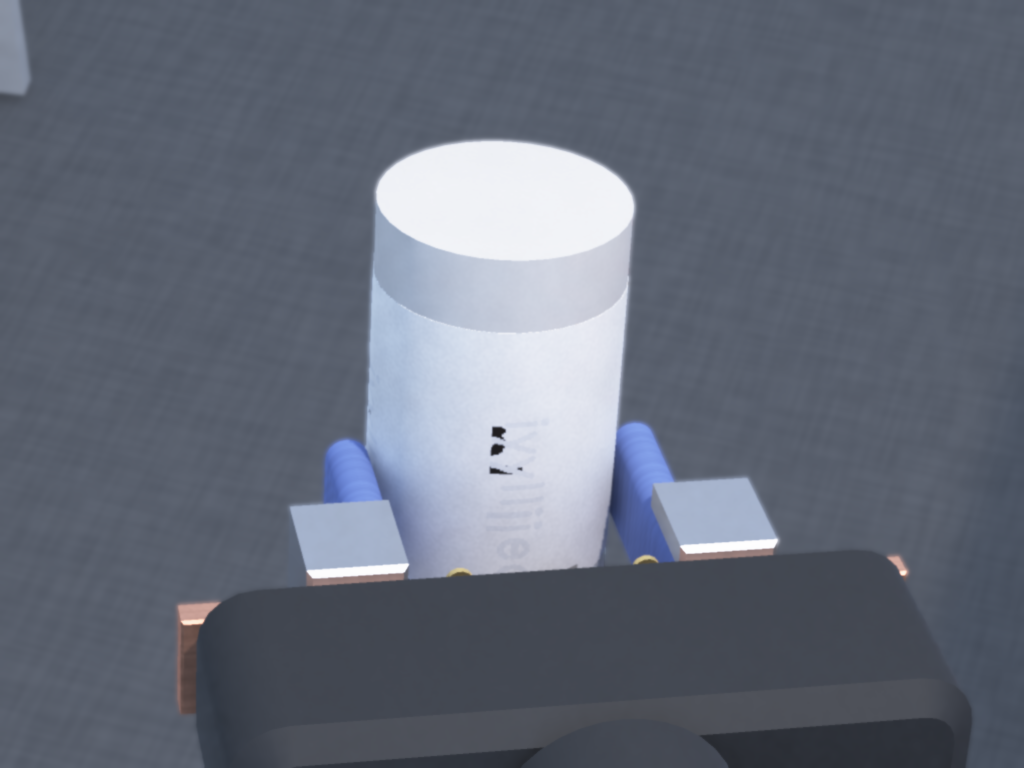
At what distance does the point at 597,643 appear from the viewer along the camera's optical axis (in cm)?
58.1

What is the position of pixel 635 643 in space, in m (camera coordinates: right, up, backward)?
(0.021, -0.044, -0.581)

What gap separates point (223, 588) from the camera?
1.765 metres

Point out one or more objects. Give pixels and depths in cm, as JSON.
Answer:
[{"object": "bottle", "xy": [497, 355], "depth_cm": 61.9}]

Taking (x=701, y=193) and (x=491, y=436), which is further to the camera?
(x=701, y=193)

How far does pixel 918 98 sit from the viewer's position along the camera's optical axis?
6.635 ft

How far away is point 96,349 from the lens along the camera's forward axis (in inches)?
74.20

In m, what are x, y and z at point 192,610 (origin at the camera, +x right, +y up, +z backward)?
(-0.056, -0.040, -0.599)

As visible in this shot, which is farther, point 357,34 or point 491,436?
point 357,34

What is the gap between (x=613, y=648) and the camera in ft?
1.902

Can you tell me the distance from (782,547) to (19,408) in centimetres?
42.2

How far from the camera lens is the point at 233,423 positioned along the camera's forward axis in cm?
184.5

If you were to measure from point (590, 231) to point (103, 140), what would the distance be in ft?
4.625

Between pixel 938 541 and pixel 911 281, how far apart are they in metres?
0.193

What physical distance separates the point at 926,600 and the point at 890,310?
0.690 ft

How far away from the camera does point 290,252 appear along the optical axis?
1.936 meters

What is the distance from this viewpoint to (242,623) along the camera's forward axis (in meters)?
0.581

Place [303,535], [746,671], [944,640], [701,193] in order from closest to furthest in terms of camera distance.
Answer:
[746,671]
[303,535]
[944,640]
[701,193]
